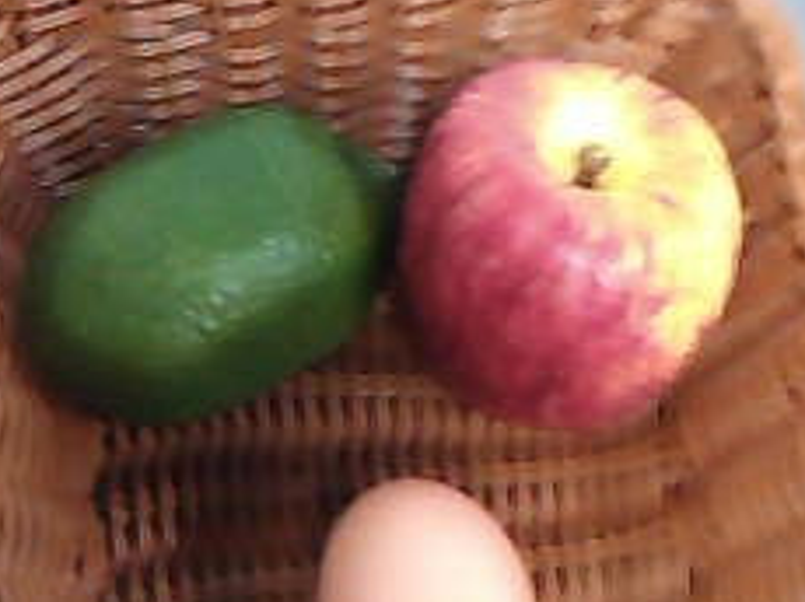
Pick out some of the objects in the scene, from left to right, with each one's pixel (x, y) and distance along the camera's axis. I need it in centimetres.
- green avocado: [229, 253], 30.9 cm
- red yellow apple: [572, 236], 30.5 cm

